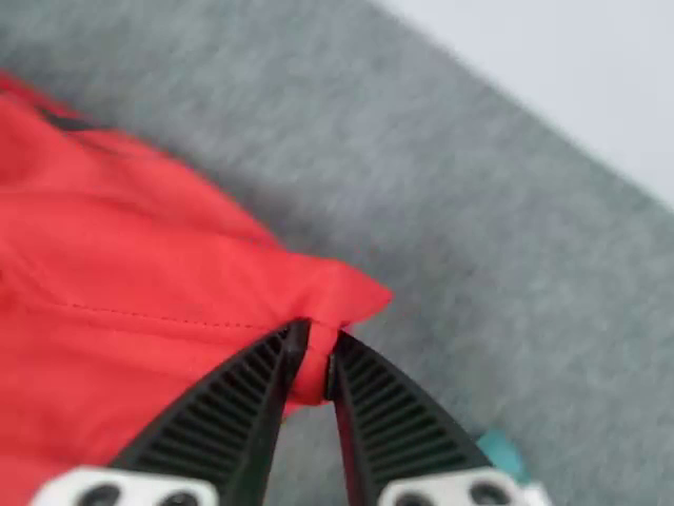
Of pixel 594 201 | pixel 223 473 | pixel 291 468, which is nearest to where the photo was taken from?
pixel 223 473

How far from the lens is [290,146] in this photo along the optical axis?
293 mm

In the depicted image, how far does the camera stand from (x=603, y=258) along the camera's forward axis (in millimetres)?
360

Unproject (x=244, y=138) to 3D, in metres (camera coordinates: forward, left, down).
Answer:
(0.286, 0.061, -0.069)

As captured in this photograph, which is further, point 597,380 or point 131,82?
point 597,380

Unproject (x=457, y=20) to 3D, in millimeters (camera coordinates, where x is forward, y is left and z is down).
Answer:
(326, -76, -159)

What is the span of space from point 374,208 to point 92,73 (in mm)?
178

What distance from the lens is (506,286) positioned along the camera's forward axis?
1.066 ft

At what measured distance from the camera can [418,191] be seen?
12.38 inches

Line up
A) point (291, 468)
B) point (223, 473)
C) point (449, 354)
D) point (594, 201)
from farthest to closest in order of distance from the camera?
point (594, 201) → point (449, 354) → point (291, 468) → point (223, 473)

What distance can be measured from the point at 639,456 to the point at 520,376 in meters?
0.116

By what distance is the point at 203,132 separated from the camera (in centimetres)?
28.0

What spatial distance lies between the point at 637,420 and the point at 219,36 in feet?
1.274

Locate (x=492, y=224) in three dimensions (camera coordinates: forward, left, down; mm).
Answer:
(330, -101, -20)

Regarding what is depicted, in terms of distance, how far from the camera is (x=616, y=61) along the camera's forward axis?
306 millimetres

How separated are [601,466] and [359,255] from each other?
0.225 meters

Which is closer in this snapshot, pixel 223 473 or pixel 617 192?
pixel 223 473

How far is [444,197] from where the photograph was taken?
32.0 cm

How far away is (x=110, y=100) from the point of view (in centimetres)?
26.6

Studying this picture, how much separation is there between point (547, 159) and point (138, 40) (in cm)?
28.9

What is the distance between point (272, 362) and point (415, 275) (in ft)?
0.647

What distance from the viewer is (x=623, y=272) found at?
14.36 inches

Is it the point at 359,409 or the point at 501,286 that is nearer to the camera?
the point at 359,409
